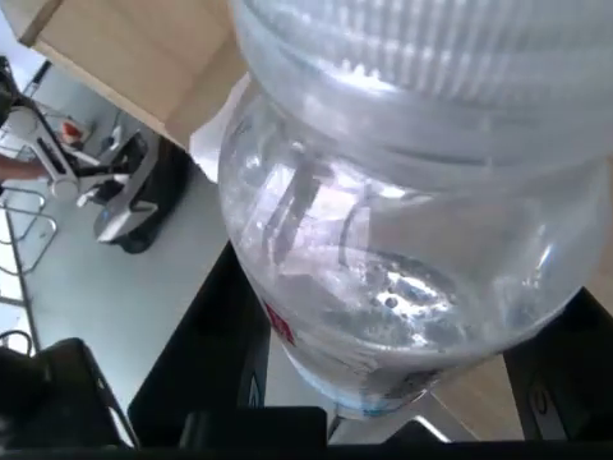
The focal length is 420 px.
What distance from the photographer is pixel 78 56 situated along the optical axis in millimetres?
749

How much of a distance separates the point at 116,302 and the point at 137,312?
0.195 metres

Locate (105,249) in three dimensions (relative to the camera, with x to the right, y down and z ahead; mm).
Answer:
(-1077, 106, 2327)

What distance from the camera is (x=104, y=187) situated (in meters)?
2.089

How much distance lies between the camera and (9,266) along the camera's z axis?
113.93 inches

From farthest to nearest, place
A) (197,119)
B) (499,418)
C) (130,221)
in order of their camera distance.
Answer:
(130,221)
(197,119)
(499,418)

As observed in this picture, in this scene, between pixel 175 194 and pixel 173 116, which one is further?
pixel 175 194

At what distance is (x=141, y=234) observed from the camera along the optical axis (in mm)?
2044

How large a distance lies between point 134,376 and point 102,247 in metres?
0.881

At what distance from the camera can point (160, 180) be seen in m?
1.996

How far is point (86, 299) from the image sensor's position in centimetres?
223.9

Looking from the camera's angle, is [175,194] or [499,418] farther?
[175,194]

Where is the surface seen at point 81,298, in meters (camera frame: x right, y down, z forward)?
(-1.175, 0.358, 2.272)

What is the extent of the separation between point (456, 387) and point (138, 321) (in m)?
1.800

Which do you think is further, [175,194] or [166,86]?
[175,194]

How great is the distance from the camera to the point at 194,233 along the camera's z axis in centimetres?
192.4

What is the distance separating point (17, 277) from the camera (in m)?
2.823

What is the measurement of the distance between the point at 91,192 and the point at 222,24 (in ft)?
5.255

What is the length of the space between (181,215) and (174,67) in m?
1.271

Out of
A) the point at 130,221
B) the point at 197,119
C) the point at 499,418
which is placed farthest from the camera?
the point at 130,221

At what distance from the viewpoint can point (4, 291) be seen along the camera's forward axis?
271.8 cm

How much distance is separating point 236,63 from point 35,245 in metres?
2.707

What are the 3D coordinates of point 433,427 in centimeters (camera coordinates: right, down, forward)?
(10.8, 16.6, 34.3)
